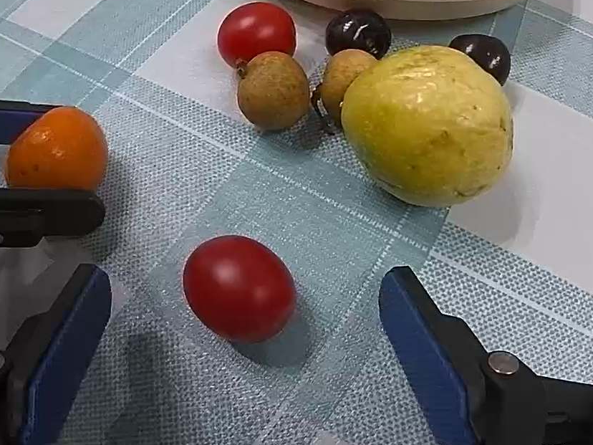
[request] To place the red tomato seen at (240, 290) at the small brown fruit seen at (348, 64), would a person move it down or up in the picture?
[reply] up
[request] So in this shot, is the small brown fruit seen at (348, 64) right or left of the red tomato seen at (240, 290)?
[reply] right
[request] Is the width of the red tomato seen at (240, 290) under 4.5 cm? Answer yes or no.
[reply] yes
